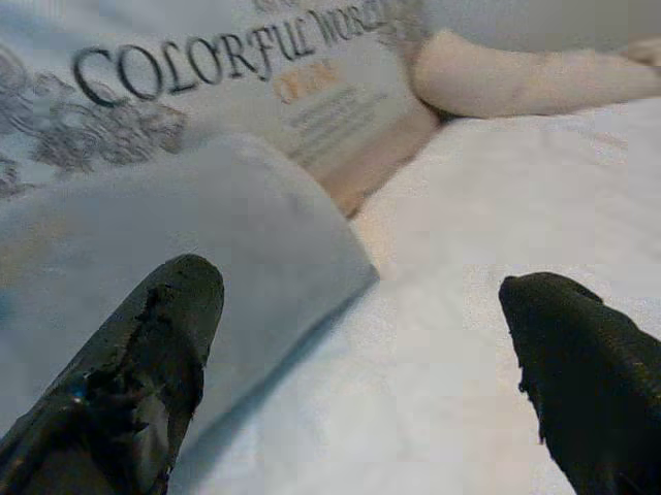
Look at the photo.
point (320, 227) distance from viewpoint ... 0.409 metres
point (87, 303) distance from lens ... 0.265 metres
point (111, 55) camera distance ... 0.432 metres
